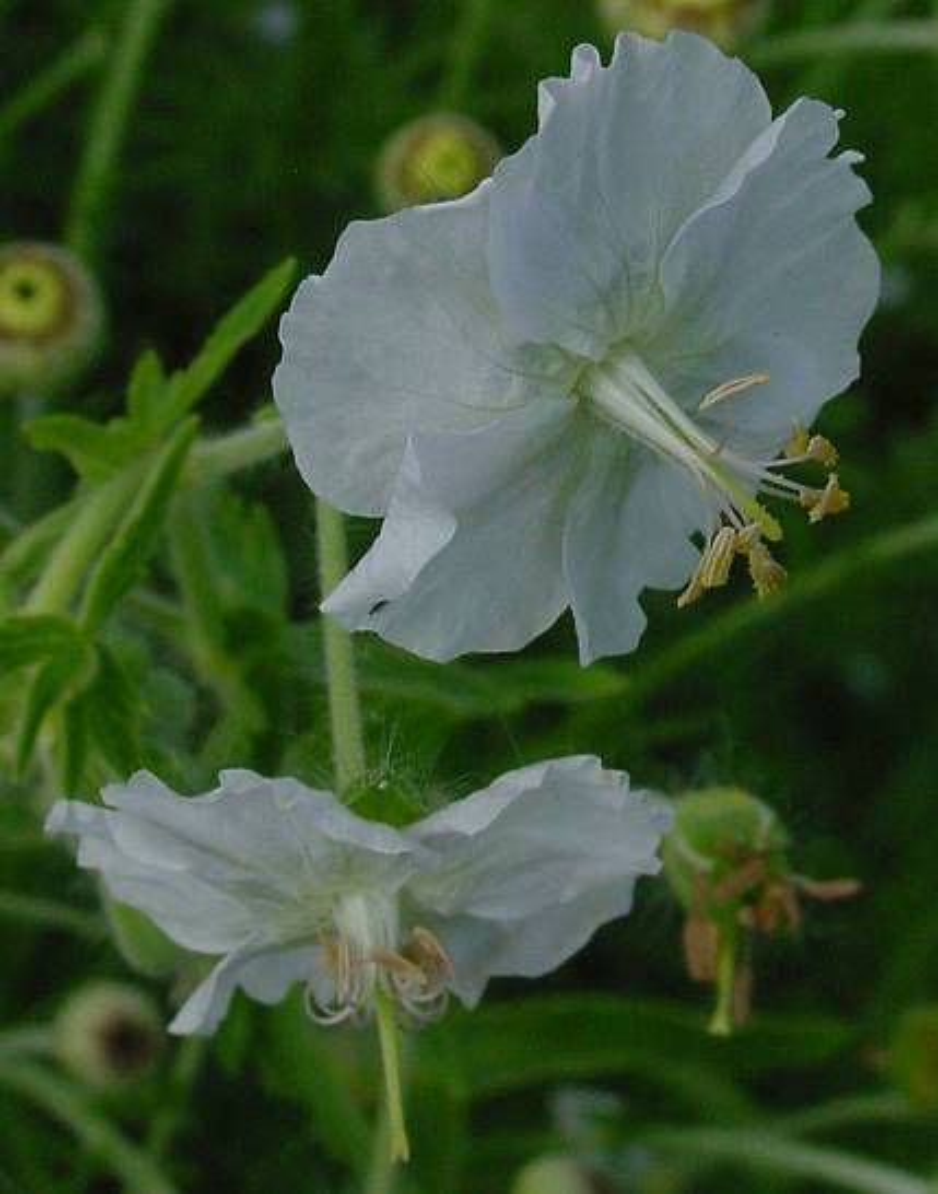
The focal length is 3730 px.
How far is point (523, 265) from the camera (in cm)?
13.2
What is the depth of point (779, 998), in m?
0.208
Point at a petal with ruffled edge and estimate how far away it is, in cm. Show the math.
Location: (232, 856)
Edge pixels: (49, 825), (416, 864)
Size in pixels = √((416 − 49)² + (864 − 825)²) = 369 px
Physical size ≈ 1.4 cm
Depth = focal length × physical size / size in pixels = 3730 × 1.4 / 369 = 14.2 cm
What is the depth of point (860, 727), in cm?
21.9
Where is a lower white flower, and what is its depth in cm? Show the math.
Location: (372, 888)
Edge pixels: (110, 893), (657, 871)
Size in pixels = √((657 − 110)² + (893 − 871)²) = 547 px
Physical size ≈ 2.0 cm
Depth = focal length × physical size / size in pixels = 3730 × 2.0 / 547 = 13.6 cm
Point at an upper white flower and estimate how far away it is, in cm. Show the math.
Location: (584, 357)
Edge pixels: (344, 619), (825, 108)
Size in pixels = √((825 − 344)² + (619 − 108)²) = 702 px
Physical size ≈ 2.6 cm
Depth = focal length × physical size / size in pixels = 3730 × 2.6 / 702 = 13.8 cm
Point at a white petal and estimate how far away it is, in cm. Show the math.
Location: (770, 281)
Edge pixels: (731, 442), (818, 106)
Size in pixels = √((818 − 731)² + (442 − 106)²) = 347 px
Physical size ≈ 1.3 cm
Depth = focal length × physical size / size in pixels = 3730 × 1.3 / 347 = 14.0 cm
